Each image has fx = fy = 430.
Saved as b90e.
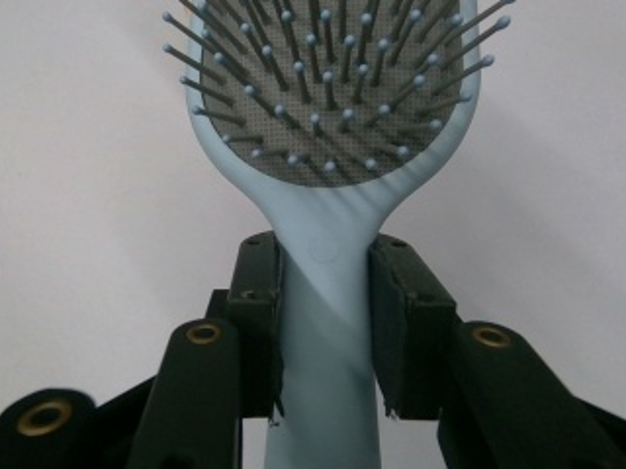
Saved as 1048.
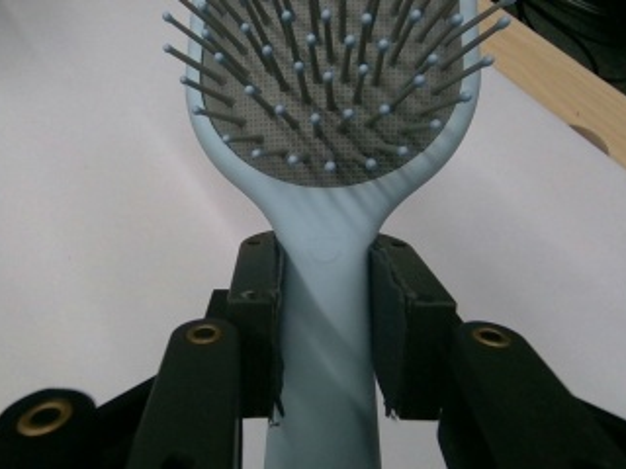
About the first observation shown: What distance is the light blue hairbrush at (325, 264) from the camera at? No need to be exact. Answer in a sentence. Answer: Along the camera's viewing axis, the light blue hairbrush at (325, 264) is 0.08 m out.
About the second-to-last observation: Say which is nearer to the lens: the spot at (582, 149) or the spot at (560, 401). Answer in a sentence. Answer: Of the spot at (582, 149) and the spot at (560, 401), the shallower in depth is the spot at (560, 401).
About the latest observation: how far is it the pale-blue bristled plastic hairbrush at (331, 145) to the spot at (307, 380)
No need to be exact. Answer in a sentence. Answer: A straight line from the pale-blue bristled plastic hairbrush at (331, 145) to the spot at (307, 380) would be 0.05 m long.
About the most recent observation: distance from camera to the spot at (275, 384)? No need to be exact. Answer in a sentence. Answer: From the lens, the spot at (275, 384) is about 0.07 m away.
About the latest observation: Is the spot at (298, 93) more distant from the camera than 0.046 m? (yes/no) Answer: Yes.
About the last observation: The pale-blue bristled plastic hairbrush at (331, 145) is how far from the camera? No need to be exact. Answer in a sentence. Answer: The scene depth at the pale-blue bristled plastic hairbrush at (331, 145) is 0.09 m.
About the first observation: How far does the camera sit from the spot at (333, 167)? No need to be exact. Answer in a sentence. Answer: The spot at (333, 167) is at a depth of 0.08 m.
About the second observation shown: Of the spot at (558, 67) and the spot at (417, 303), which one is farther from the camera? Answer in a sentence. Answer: Between the spot at (417, 303) and the spot at (558, 67), the more distant from the lens is the spot at (558, 67).
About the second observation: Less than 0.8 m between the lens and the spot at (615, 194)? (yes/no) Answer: Yes.
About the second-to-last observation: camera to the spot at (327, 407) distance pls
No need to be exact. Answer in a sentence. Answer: The camera sees the spot at (327, 407) at a depth of 0.08 m.
